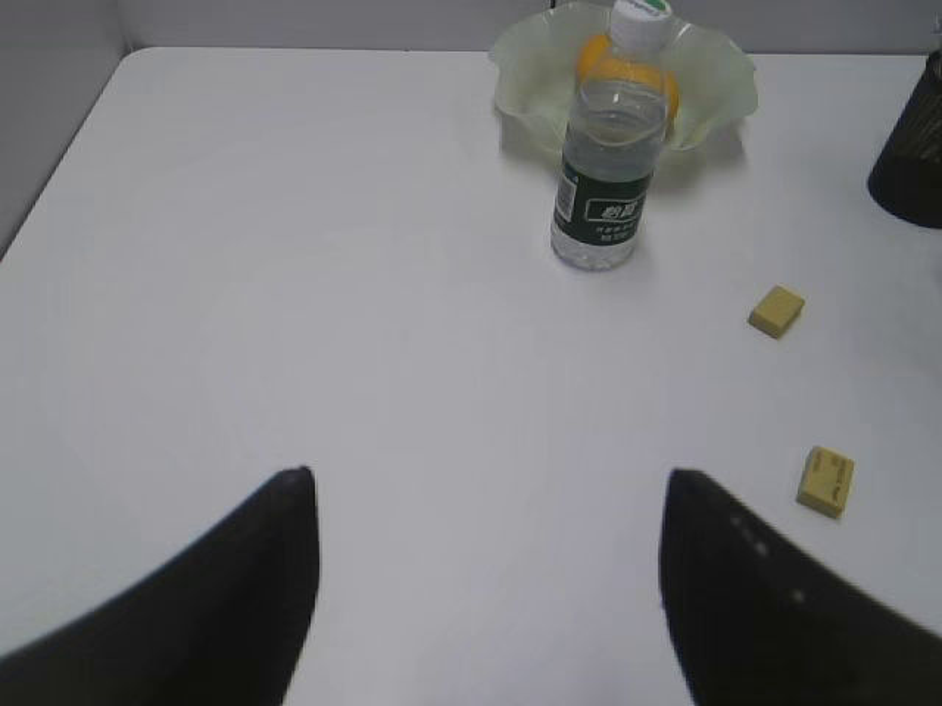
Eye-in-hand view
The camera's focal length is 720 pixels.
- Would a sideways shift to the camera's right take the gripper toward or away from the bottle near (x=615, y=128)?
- toward
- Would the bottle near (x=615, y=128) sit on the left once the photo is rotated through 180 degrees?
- yes
